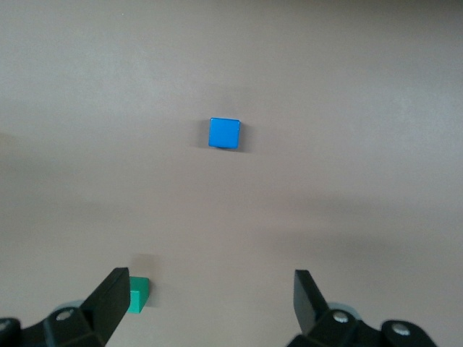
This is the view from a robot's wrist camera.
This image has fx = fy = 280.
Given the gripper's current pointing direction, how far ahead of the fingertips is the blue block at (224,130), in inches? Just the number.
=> 13.0
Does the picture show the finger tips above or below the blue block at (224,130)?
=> Below
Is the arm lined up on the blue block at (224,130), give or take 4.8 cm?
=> No
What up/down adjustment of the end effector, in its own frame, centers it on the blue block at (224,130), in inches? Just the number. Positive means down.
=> -3.9
